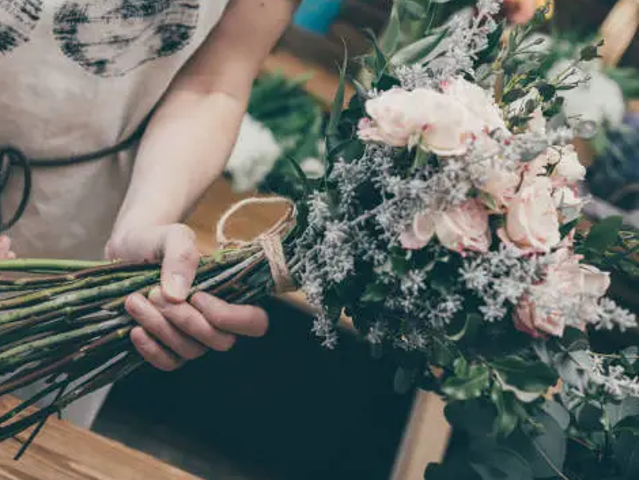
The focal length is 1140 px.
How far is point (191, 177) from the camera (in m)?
1.26
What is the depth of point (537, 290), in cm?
93.9
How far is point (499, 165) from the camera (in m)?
0.94
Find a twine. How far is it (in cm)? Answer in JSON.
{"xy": [265, 240], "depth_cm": 108.9}
